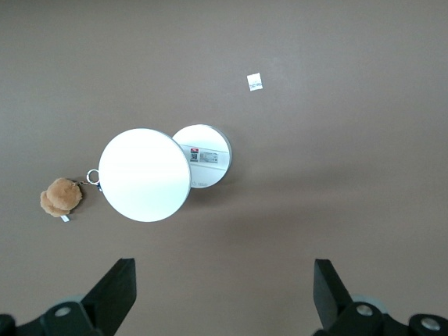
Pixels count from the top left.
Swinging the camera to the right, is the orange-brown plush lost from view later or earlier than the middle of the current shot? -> earlier
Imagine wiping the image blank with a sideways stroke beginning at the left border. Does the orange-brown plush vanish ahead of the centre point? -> yes
